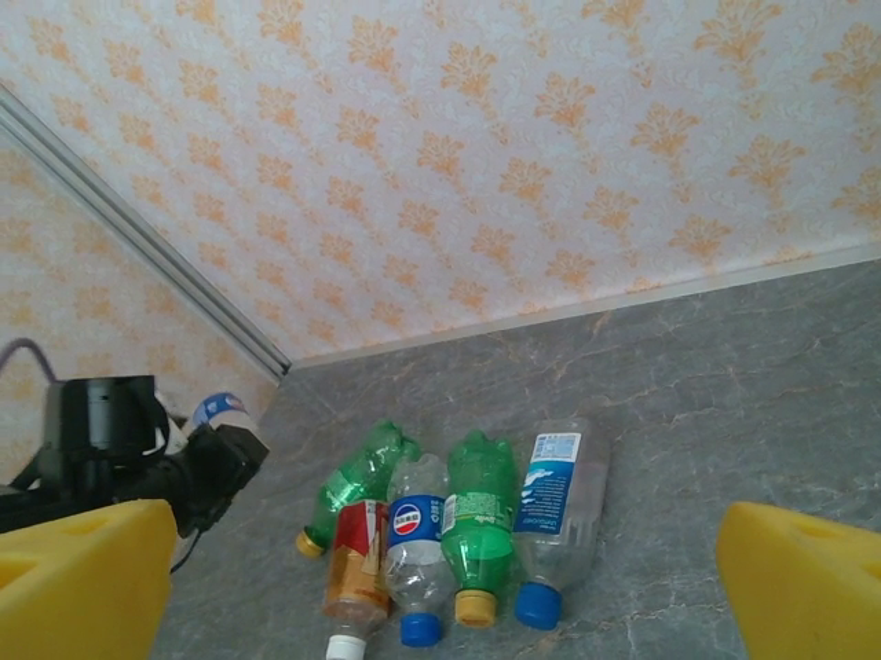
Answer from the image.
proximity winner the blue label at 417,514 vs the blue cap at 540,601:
blue cap
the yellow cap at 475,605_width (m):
0.03
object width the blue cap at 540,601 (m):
0.03
